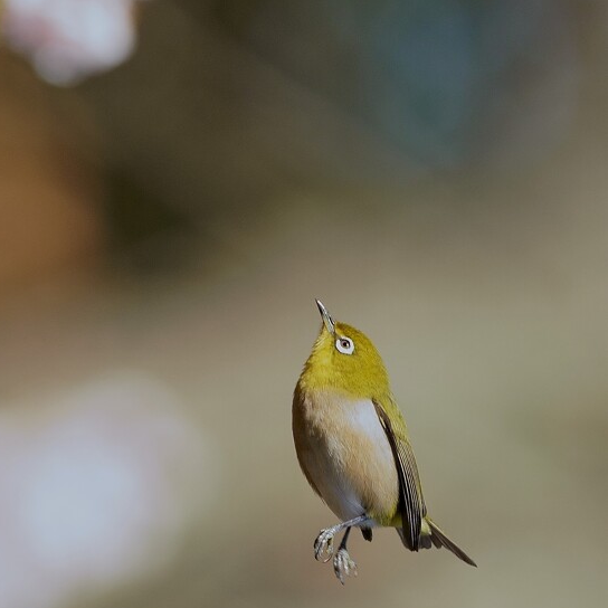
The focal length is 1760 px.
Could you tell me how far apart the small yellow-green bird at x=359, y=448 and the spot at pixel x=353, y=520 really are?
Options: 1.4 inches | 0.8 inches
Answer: 1.4 inches
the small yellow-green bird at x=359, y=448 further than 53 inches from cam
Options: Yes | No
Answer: No
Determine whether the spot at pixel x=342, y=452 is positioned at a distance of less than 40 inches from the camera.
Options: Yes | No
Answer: Yes
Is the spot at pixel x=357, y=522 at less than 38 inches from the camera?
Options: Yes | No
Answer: Yes
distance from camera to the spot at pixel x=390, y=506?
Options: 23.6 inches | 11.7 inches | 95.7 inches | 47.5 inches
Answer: 23.6 inches
